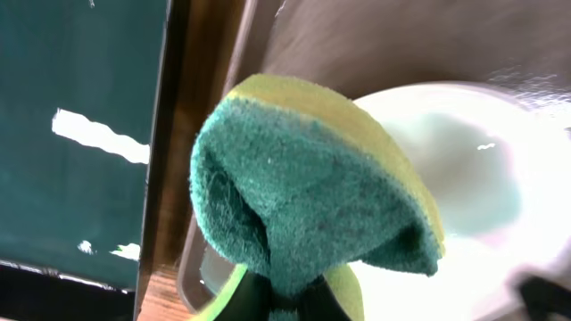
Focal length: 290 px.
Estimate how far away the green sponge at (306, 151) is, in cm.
7.4
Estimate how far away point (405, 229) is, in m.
0.071
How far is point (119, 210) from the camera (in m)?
0.187
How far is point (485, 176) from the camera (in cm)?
16.5
